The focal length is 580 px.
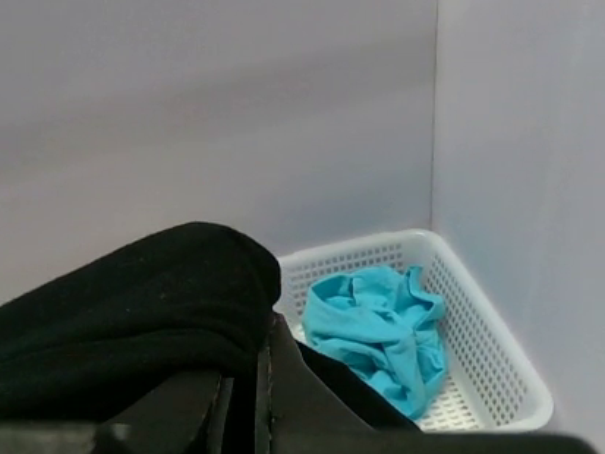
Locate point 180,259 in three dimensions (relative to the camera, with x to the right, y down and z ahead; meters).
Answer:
(-0.027, 0.007, 0.128)

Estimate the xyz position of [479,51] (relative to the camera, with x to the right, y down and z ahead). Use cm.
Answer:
(17.6, -17.4, 58.8)

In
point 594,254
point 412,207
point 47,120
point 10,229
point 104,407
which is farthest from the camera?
point 412,207

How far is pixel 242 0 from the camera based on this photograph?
603mm

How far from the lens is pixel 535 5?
48.3cm

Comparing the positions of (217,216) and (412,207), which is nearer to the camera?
(217,216)

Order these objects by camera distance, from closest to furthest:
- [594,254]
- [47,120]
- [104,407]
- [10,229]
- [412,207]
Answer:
[104,407] → [594,254] → [47,120] → [10,229] → [412,207]

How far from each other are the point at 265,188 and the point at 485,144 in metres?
0.269

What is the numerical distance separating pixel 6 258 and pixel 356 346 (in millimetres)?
447

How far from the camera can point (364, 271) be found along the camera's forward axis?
77.7cm

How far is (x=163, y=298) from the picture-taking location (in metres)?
0.115

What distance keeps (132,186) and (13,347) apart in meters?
0.609

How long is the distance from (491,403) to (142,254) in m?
0.617

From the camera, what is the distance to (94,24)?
58.0 cm

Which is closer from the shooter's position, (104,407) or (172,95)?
(104,407)

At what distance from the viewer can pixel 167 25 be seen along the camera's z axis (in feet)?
1.962

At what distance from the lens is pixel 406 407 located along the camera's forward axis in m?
0.666

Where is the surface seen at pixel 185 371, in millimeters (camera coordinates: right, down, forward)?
(-20, 25, 97)

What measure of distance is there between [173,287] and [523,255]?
532 mm

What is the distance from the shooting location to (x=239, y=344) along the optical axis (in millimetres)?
111

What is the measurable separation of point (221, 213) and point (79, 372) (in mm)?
649

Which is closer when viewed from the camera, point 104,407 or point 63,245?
point 104,407

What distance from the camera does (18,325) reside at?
110 millimetres
